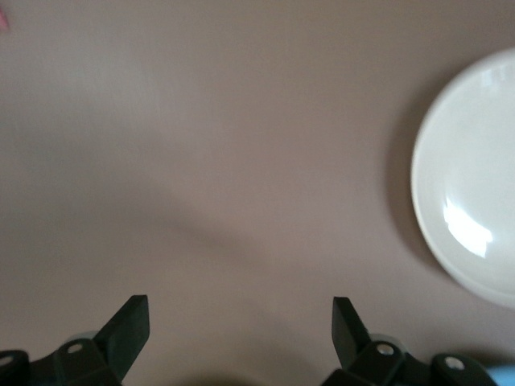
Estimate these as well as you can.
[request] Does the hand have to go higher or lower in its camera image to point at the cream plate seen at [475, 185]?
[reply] up
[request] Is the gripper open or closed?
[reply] It's open
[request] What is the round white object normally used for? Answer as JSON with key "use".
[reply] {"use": "holding or serving food"}
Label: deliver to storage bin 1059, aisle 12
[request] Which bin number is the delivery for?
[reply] Bin 1059
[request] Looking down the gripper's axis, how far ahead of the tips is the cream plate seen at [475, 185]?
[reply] 10.0 cm
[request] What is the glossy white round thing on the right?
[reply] A plate
